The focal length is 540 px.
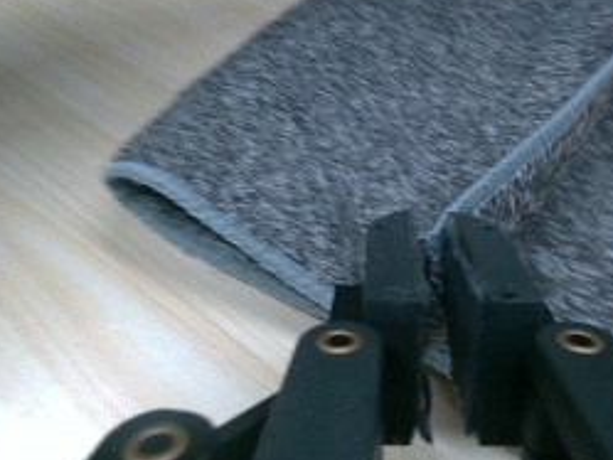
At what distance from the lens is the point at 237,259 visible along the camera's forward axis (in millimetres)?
148

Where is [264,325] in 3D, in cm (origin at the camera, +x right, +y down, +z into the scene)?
(-1.0, 2.5, 14.3)

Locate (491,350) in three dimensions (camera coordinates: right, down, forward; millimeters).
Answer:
(26, 17, 73)

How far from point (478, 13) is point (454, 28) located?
13mm

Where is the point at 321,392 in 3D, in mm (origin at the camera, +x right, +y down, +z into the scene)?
(2, 18, 62)

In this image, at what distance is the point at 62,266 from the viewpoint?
16.4 centimetres

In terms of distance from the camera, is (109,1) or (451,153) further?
(109,1)

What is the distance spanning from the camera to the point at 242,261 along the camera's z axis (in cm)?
14.7

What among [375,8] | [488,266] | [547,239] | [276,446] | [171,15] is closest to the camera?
[276,446]

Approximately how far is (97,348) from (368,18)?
0.147m

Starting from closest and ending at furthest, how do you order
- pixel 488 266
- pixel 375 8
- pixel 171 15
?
pixel 488 266, pixel 375 8, pixel 171 15

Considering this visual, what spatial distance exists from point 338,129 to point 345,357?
11.7 centimetres

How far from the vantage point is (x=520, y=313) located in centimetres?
7.1

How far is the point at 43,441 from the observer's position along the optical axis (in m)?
0.137

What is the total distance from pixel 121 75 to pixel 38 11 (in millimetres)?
62

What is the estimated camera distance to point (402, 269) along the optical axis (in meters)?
0.083

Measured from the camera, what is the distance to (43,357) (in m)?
0.149

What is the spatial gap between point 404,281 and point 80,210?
128mm

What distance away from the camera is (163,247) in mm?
162

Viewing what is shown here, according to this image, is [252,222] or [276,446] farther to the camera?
[252,222]

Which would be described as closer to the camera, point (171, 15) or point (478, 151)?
point (478, 151)

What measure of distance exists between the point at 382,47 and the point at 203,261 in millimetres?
102

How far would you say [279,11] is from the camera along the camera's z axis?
0.222 meters
